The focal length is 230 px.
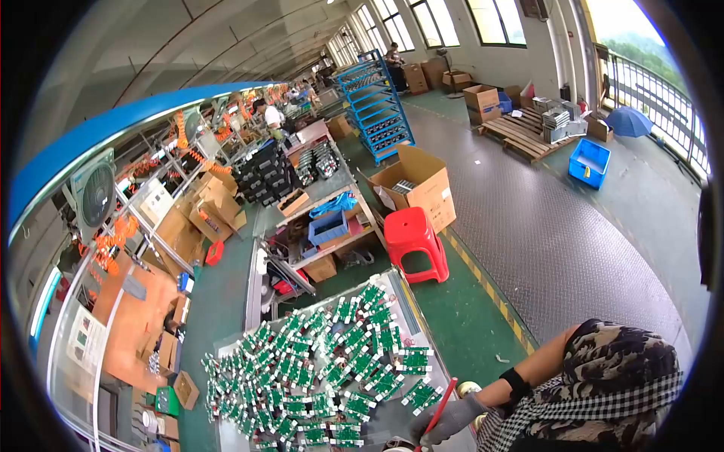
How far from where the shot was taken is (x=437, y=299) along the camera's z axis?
152.4cm

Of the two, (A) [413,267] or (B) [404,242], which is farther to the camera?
(A) [413,267]

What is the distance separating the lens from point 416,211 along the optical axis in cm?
141.1

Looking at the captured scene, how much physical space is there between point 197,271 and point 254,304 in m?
0.897

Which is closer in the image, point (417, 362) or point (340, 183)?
point (417, 362)

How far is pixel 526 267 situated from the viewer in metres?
1.356

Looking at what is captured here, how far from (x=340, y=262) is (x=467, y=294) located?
3.583ft

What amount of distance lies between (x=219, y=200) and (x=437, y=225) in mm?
1860

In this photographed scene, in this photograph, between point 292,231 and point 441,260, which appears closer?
point 441,260

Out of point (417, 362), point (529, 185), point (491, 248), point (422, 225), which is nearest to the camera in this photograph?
point (417, 362)

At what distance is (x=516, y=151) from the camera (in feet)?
7.393

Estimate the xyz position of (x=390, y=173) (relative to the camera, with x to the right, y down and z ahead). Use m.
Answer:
(0.263, -0.589, 2.245)

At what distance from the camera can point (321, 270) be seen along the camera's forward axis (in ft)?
6.377

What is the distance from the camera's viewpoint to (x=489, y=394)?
25.1cm

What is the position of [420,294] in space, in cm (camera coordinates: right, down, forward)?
(41.8, 45.0, 162.7)

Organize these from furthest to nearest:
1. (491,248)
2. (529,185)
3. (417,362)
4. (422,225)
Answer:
(529,185) → (491,248) → (422,225) → (417,362)

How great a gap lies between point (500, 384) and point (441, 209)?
63.84 inches

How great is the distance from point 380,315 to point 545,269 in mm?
1377

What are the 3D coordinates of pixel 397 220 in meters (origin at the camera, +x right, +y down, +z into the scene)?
(0.210, -0.082, 1.452)

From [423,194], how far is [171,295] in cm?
220.2

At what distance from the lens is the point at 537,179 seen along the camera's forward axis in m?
1.839

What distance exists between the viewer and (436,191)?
1.662 meters

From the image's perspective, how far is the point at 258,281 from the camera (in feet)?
4.259
